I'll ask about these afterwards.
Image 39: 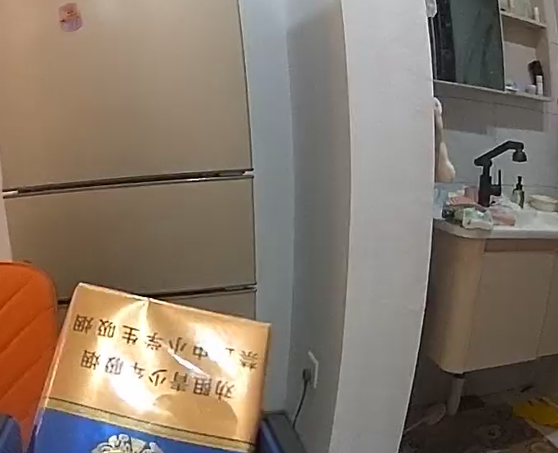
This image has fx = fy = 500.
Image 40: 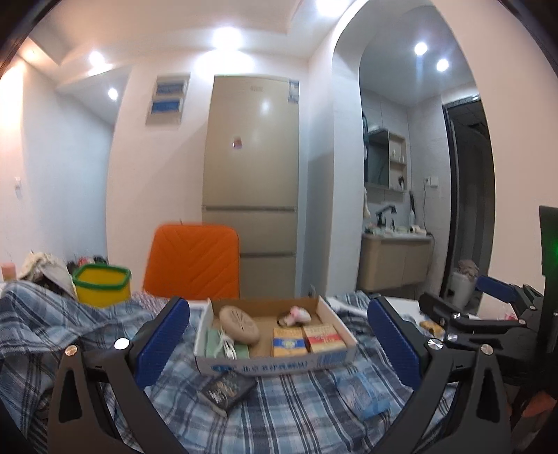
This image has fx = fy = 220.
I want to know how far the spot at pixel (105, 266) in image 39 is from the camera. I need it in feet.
3
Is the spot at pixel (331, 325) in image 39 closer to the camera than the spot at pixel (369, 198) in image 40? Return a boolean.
true
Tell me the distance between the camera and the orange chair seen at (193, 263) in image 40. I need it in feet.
2
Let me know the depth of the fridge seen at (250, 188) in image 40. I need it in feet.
4
